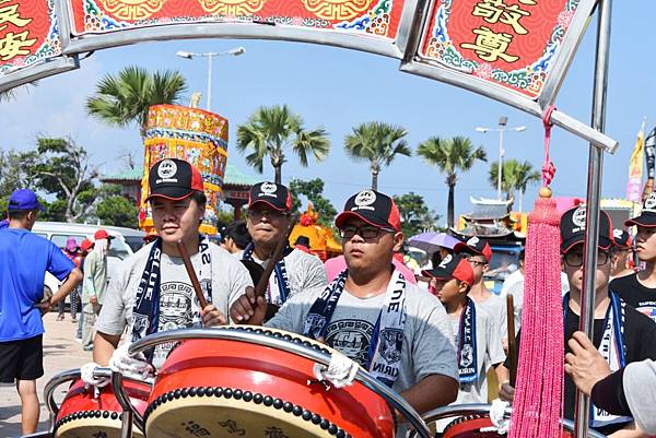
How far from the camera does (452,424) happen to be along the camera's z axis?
9.84 feet

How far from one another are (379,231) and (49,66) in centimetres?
140

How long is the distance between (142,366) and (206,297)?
102cm

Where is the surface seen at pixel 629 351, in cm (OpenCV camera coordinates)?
(123, 54, 365)

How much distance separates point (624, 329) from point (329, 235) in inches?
396

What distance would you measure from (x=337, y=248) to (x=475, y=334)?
10.5 meters

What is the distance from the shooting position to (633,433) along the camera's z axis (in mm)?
3408

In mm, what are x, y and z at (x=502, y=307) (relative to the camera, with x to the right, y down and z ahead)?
(1249, 635, 6422)

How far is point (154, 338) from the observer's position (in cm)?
243

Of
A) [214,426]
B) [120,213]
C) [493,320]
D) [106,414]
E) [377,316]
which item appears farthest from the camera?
[120,213]

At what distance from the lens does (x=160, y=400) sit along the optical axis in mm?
2311

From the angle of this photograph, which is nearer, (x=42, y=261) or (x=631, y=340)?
(x=631, y=340)

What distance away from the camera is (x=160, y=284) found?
372 cm

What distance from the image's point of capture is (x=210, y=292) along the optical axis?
3766mm

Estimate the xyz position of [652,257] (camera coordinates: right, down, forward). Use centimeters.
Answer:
(201, 24, 557)

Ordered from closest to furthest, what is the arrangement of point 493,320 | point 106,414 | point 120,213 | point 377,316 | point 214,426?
point 214,426
point 106,414
point 377,316
point 493,320
point 120,213

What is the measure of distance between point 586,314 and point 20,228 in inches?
188

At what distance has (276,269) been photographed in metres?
5.23

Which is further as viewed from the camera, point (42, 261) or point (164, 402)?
point (42, 261)

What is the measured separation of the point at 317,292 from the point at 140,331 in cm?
74

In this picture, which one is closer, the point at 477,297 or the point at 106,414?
the point at 106,414

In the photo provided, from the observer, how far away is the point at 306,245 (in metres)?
9.60

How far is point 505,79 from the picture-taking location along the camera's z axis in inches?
106
